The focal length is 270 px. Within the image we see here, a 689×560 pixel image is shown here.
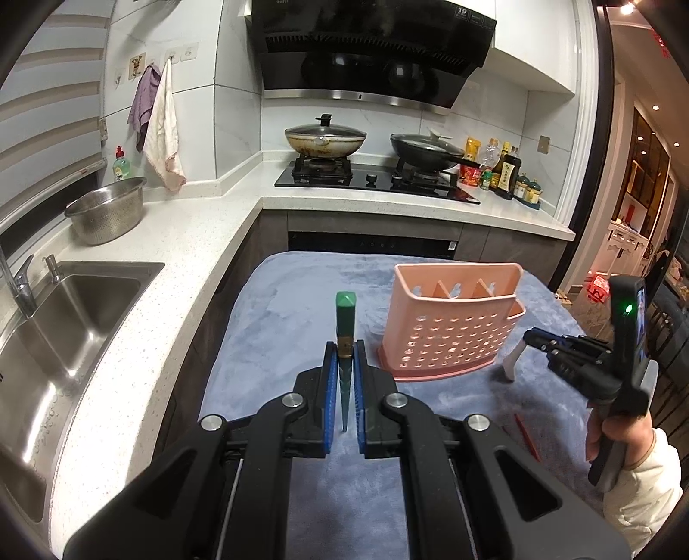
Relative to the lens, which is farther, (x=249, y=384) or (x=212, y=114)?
(x=212, y=114)

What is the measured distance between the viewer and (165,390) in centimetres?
24.9

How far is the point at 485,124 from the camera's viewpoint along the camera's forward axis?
1.118 meters

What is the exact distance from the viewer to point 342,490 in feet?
0.668

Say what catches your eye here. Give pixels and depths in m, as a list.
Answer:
- pink holder (452, 328): 0.274 m
- spoon (511, 364): 0.301 m

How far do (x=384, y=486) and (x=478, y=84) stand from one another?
1611 mm

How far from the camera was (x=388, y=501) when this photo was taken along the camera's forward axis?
0.635 ft

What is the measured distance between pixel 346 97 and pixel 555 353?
123.6cm

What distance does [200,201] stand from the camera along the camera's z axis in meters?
0.695

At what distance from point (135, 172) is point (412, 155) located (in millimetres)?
1027

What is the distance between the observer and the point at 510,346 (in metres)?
0.373

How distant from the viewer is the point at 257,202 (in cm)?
70.2

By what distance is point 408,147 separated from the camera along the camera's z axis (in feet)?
3.028

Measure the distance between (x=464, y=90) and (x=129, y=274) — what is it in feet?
5.106

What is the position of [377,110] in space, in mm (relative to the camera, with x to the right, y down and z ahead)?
(157, -817, 1088)

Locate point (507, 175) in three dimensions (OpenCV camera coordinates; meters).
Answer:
(0.773, -0.493, 1.011)

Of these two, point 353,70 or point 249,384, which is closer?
point 249,384

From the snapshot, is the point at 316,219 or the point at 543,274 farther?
the point at 543,274
